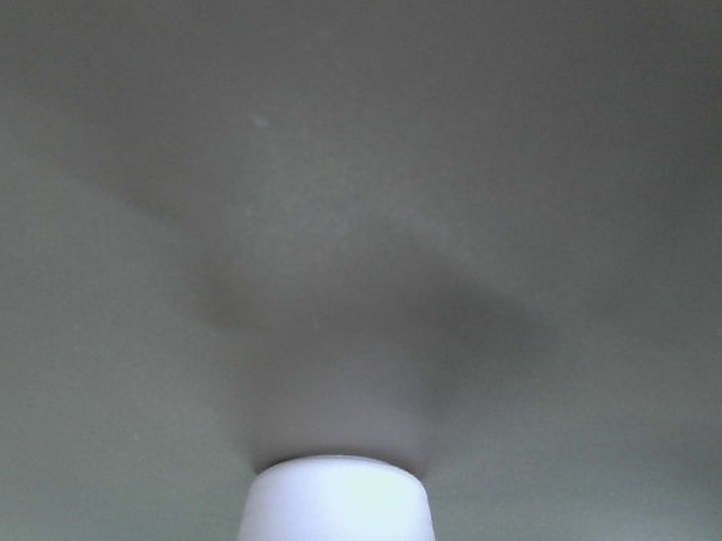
Guess how far the surface at (320, 235) is from the lens.
1. 10.4 cm 2. 15.5 cm 3. 7.0 cm
1.
Of the surface at (571, 341) and the surface at (321, 504), which one is farther from the camera?
1. the surface at (321, 504) 2. the surface at (571, 341)
1.
Who's closer to the camera, the surface at (132, 515) or the surface at (433, 11)?
1. the surface at (132, 515) 2. the surface at (433, 11)
2.
